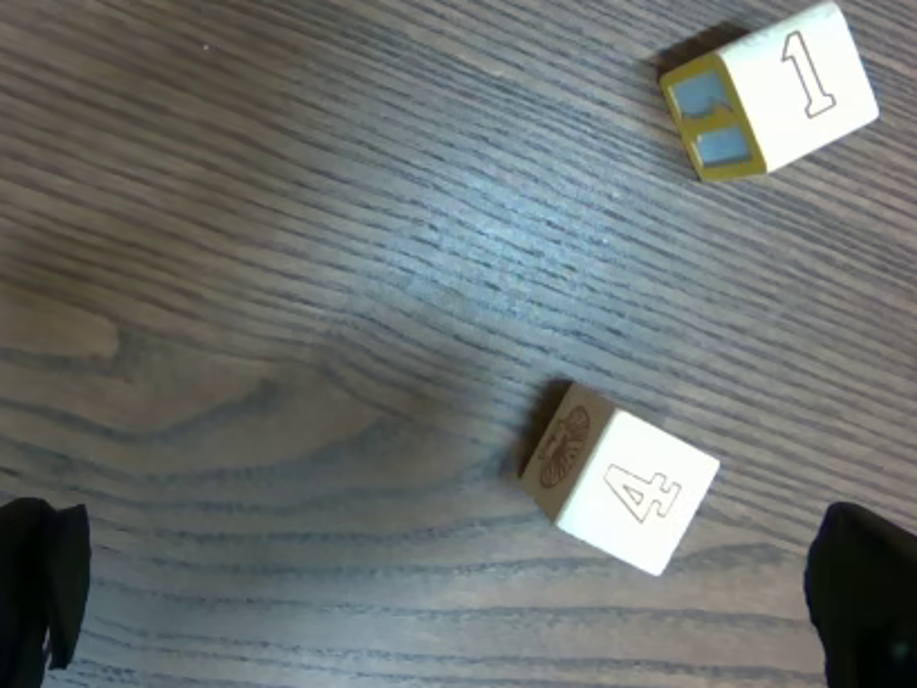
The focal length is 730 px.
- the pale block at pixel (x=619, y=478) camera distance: 16.3 centimeters.
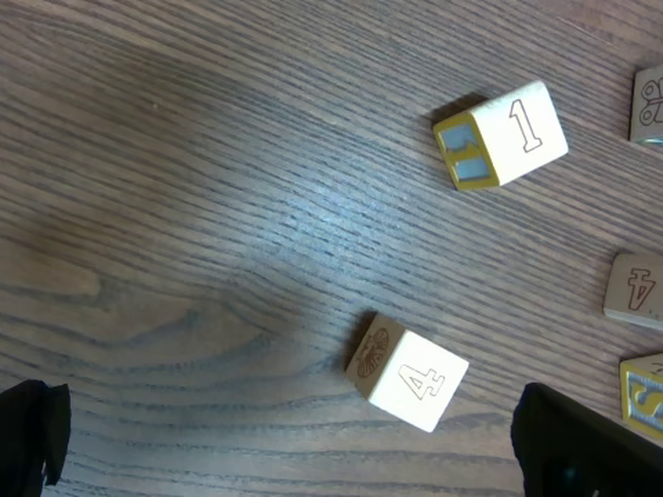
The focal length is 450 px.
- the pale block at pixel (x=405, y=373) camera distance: 16.3 centimeters.
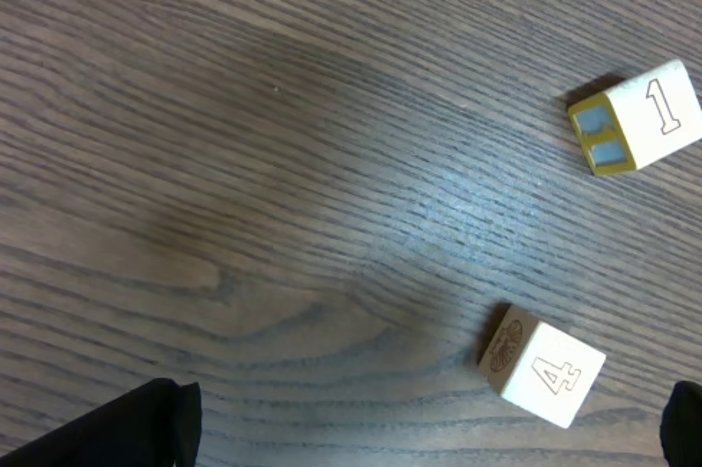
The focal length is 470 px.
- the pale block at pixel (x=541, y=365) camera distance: 16.2 centimeters.
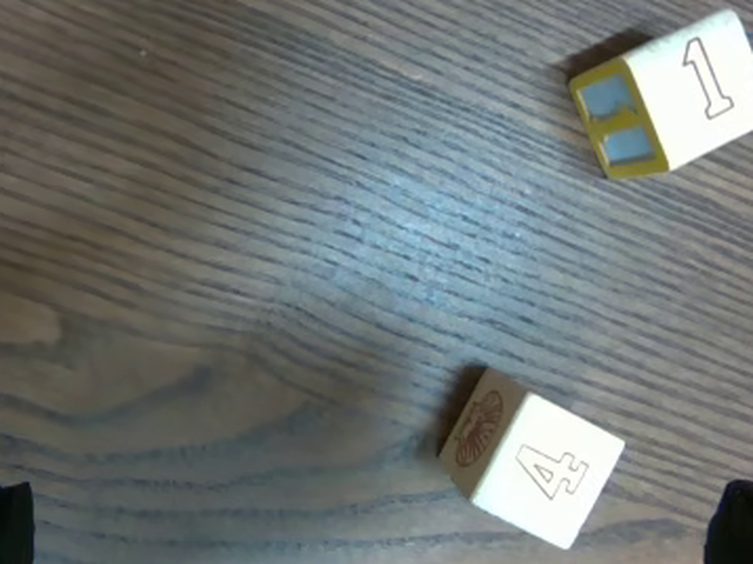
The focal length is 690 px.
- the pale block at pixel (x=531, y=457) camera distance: 16.3 centimeters.
